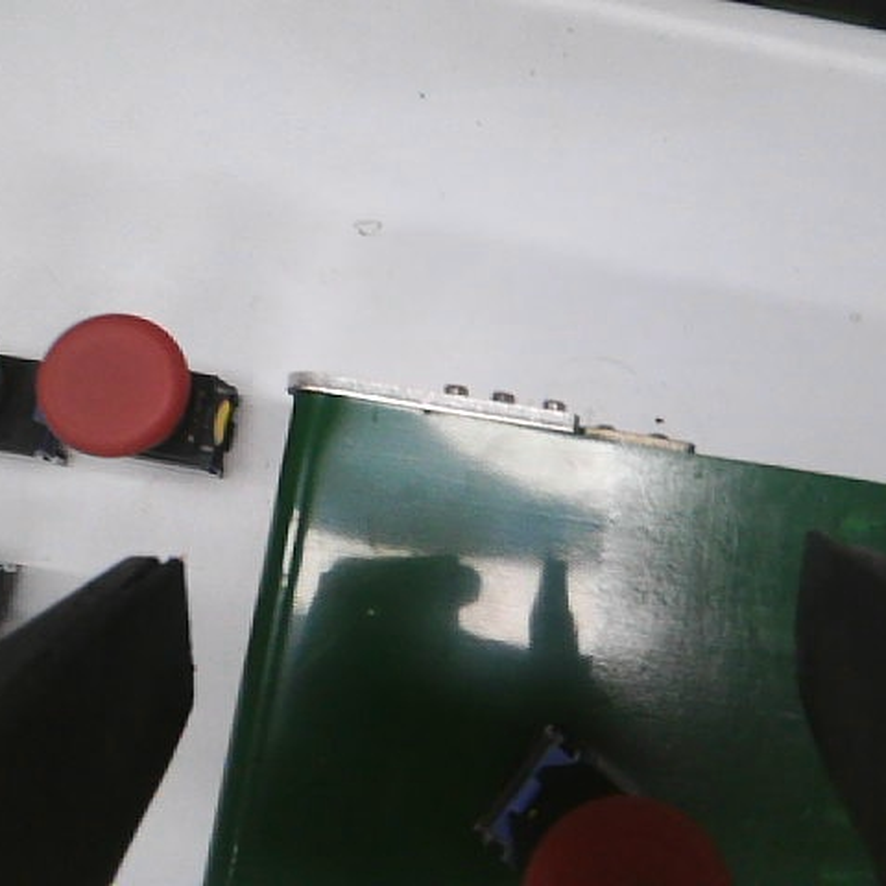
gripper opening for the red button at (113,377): 3.9 centimetres.
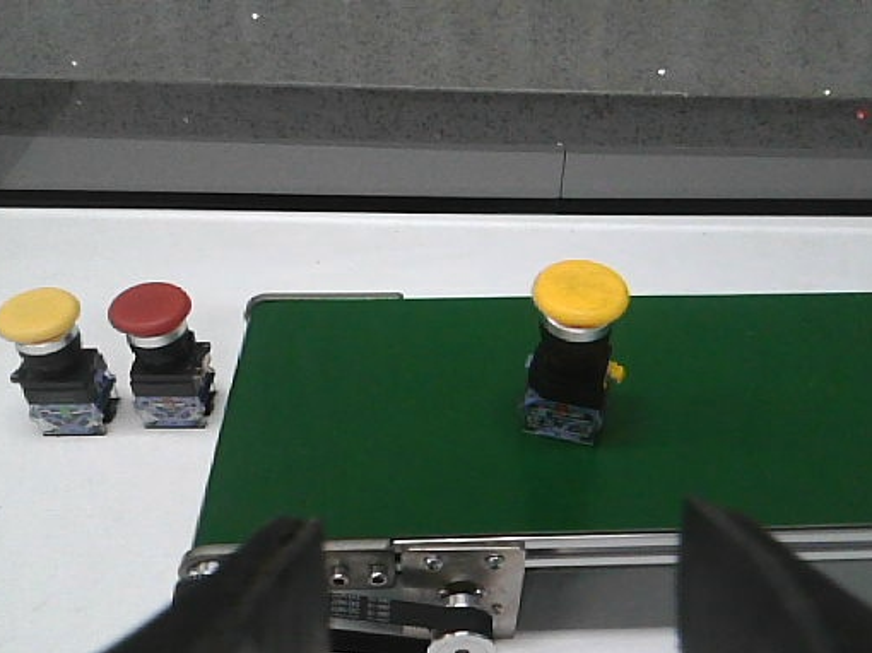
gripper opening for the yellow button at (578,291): 3.7 centimetres.
